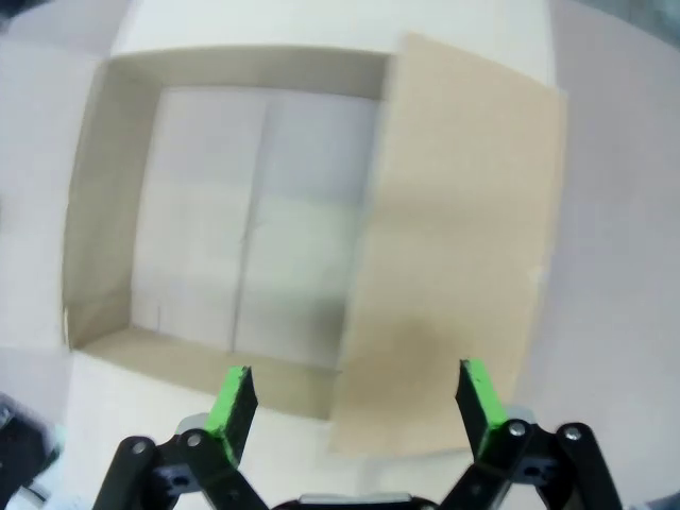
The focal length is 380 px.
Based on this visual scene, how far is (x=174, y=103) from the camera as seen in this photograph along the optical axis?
1.122 ft

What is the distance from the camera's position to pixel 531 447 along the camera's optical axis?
0.295 ft

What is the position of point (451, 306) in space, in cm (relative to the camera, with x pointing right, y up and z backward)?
(5.9, -2.3, -20.3)

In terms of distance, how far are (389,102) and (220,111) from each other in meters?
0.213

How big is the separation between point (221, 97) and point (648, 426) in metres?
0.596

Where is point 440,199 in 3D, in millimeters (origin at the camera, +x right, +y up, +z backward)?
(52, 34, -195)

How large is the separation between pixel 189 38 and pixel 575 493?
1.081 feet

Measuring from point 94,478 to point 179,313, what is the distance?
333mm

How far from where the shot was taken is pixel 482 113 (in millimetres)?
194

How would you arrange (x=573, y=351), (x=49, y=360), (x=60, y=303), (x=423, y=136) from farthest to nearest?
(x=49, y=360)
(x=573, y=351)
(x=60, y=303)
(x=423, y=136)

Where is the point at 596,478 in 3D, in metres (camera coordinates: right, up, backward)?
(0.063, -0.054, -0.070)

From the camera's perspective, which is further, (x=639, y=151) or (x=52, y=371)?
(x=52, y=371)

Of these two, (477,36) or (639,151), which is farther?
(639,151)

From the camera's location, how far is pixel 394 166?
190 mm

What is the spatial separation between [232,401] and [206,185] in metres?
0.271

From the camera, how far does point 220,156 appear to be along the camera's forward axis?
0.339 m

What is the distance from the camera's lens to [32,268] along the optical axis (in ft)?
1.272

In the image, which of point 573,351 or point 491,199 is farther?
point 573,351

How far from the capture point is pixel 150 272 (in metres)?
0.362

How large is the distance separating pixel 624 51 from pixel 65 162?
25.44 inches

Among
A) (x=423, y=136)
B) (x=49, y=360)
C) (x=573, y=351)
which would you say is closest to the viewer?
(x=423, y=136)

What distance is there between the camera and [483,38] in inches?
8.52

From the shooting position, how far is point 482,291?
0.205 metres
